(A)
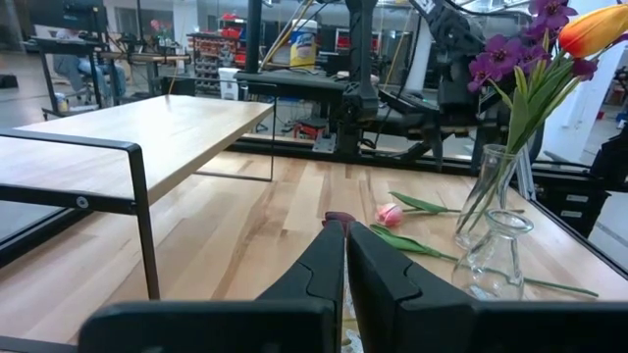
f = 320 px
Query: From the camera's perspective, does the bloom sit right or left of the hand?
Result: right
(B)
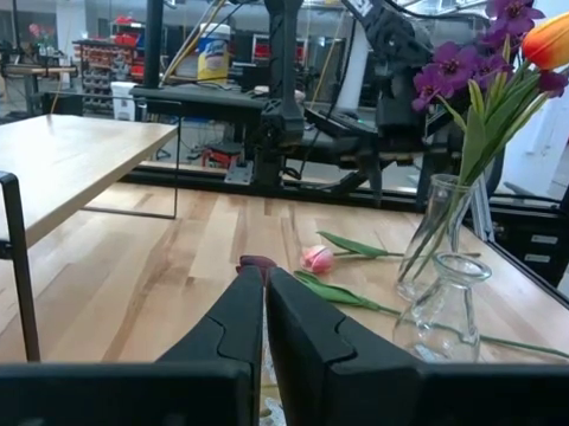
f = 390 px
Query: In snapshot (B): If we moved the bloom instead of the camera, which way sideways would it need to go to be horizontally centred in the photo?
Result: left
